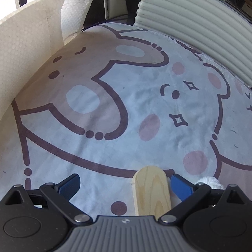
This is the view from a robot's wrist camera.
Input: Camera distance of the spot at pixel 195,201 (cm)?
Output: 6.9 cm
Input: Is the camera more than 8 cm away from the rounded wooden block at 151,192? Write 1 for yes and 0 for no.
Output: 1
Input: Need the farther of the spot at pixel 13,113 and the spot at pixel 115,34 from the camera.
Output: The spot at pixel 115,34
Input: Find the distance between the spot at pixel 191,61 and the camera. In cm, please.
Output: 31.9 cm
